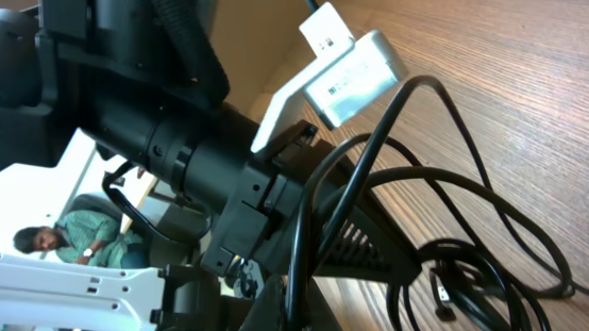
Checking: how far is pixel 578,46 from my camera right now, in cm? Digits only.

29.0

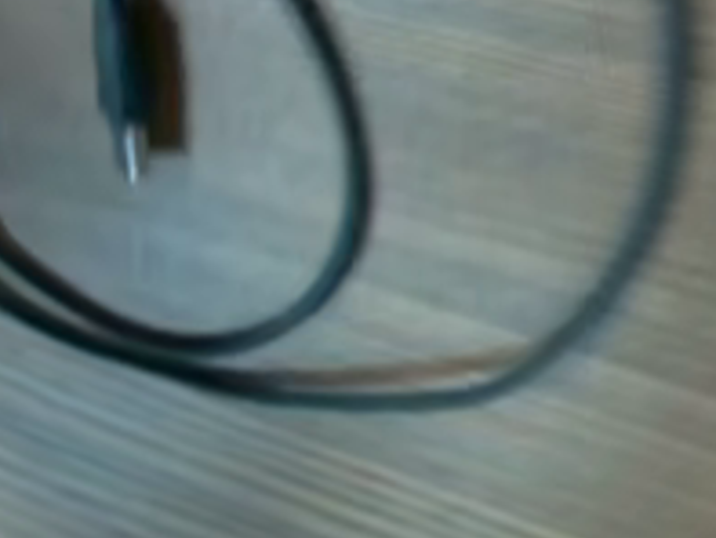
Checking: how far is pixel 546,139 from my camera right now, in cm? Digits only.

23.1

